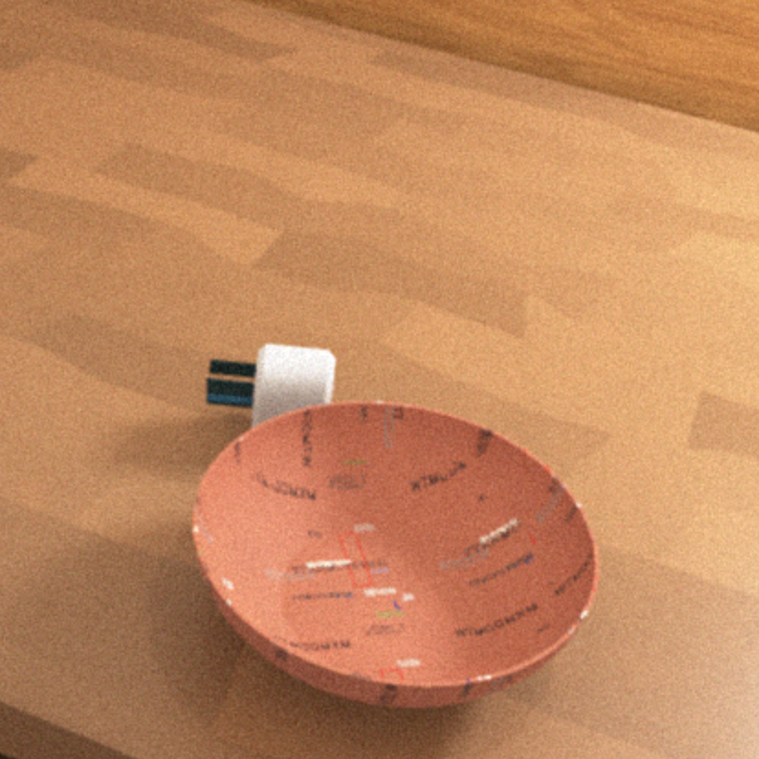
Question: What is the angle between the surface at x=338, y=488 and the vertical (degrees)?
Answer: about 53°

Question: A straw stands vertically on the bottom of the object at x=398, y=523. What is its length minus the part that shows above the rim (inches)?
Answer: about 1.4 inches

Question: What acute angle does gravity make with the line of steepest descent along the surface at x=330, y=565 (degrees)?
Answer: about 90°

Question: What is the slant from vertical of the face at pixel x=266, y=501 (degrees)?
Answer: about 47°

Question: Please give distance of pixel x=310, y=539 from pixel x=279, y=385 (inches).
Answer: about 2.5 inches

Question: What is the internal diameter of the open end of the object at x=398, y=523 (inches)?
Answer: about 5.0 inches

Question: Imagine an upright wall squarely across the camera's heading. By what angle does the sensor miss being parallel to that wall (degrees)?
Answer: about 35°

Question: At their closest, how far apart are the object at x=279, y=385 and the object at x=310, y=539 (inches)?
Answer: about 0.8 inches

